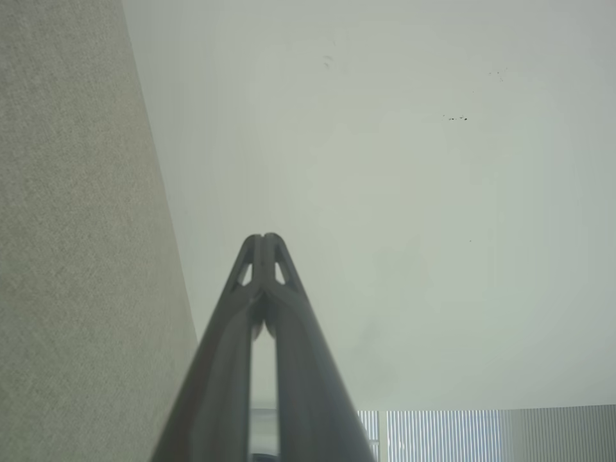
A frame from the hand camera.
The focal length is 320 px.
distance camera the spot at pixel (158, 77)
Report lengths in cm. Number only.

47.3

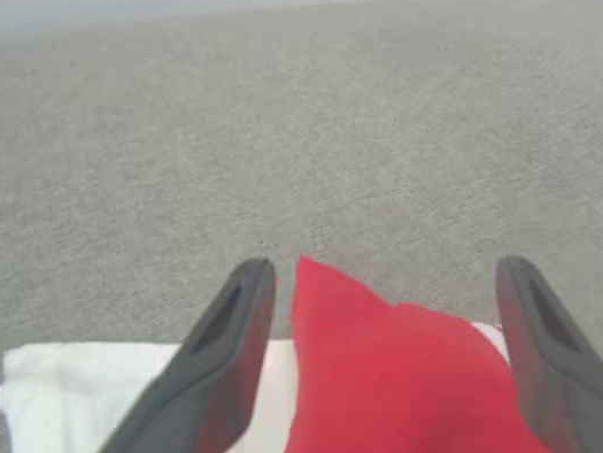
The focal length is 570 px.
distance camera the spot at pixel (24, 59)
Report lengths in cm. Number only.

35.1

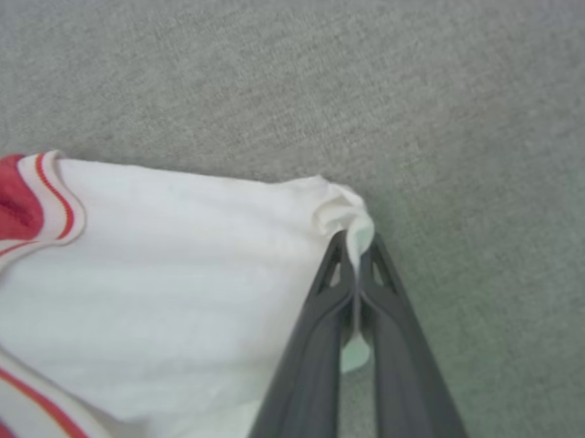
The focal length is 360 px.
distance camera the spot at pixel (280, 99)
Report lengths in cm. Number only.

12.5

